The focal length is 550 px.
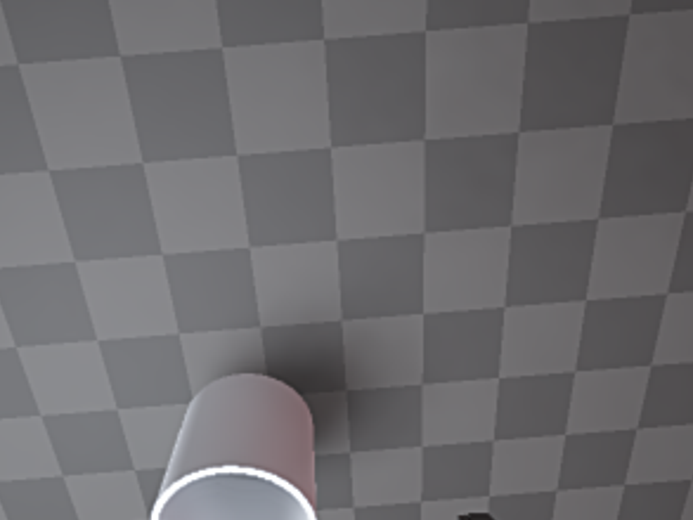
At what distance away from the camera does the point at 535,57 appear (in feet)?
0.958

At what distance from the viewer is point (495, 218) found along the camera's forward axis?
1.029 feet

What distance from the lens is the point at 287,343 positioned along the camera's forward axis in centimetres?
32.5

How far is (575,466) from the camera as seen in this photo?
369mm

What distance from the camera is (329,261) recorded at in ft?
1.027

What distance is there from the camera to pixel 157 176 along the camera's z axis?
0.960 ft

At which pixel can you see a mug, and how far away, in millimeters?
(240, 509), 320 millimeters

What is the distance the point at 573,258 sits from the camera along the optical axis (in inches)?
12.76
